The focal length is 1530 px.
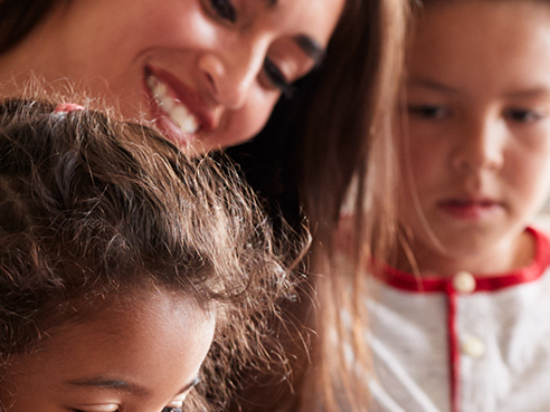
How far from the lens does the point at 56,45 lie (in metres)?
1.24

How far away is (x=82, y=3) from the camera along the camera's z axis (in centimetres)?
125

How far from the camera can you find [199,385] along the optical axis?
1061 mm

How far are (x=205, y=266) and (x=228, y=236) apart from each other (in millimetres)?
54

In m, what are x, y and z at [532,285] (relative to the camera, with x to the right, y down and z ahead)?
(0.23, 0.07, 1.39)

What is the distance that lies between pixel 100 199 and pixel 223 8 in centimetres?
42

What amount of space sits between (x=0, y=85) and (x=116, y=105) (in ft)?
0.31

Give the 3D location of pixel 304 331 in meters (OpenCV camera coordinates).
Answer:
(0.02, 0.10, 1.20)

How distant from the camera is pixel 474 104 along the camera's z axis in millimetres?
1362

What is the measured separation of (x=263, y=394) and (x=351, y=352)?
9 centimetres

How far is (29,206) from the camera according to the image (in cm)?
84

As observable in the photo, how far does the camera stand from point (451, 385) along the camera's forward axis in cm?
132

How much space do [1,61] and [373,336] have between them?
40 centimetres

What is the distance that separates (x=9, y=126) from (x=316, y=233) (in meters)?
0.46

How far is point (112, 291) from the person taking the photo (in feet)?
2.71

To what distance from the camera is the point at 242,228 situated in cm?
97

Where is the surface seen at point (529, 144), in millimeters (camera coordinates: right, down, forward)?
(219, -53, 1345)

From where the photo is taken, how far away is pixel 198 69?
3.98 ft
